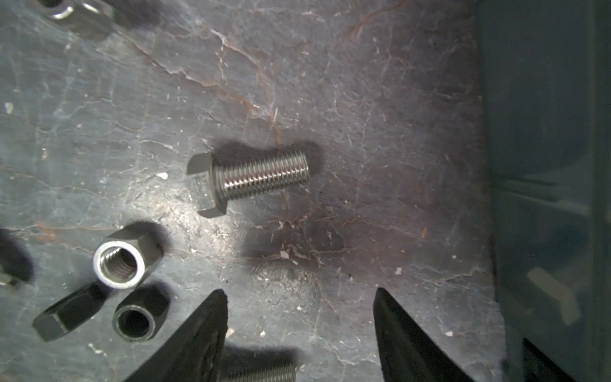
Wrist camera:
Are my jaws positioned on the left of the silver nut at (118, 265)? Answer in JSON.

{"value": false}

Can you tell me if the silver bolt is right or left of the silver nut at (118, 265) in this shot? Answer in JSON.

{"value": "right"}

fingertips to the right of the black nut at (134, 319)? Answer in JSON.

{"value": true}

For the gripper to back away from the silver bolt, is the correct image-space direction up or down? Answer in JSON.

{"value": "down"}

